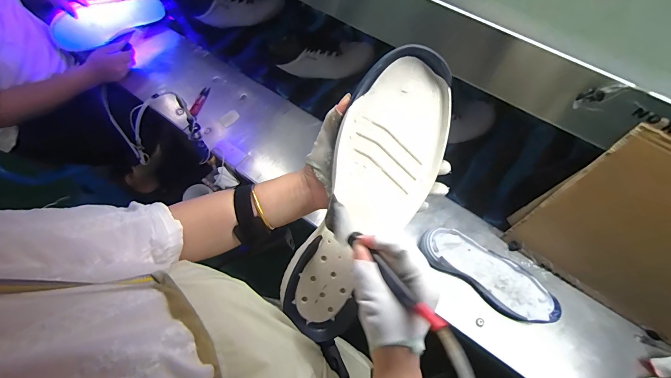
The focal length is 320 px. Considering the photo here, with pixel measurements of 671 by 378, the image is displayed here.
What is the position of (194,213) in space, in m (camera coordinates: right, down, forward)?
(-0.168, 0.029, 0.385)

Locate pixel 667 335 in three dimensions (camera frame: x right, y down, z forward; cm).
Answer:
(62.9, 27.7, 61.2)

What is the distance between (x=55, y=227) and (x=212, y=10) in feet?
3.23

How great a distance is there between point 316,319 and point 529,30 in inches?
16.91

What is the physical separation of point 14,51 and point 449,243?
4.014 ft

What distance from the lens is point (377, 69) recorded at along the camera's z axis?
1.109 ft

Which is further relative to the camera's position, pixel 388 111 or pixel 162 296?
pixel 388 111

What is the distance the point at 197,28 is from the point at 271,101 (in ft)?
1.42

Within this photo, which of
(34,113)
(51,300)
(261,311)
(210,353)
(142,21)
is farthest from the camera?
(142,21)

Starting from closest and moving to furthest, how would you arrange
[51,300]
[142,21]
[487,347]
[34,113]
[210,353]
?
1. [51,300]
2. [210,353]
3. [487,347]
4. [34,113]
5. [142,21]

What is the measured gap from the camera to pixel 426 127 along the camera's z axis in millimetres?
369

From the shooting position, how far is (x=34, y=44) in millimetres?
926

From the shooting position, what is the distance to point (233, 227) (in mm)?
391

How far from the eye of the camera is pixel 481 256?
0.68m

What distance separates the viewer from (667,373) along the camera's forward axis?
0.58m

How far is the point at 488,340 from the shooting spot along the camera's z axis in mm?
629

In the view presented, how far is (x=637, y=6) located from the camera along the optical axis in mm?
413

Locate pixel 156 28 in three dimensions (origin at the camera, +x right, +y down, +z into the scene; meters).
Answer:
(-0.566, -0.507, 1.021)

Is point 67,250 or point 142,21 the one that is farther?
point 142,21

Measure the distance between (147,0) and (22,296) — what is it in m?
1.09

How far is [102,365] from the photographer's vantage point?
0.18 m

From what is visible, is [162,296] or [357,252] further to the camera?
[357,252]

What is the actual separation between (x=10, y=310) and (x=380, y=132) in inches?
12.99
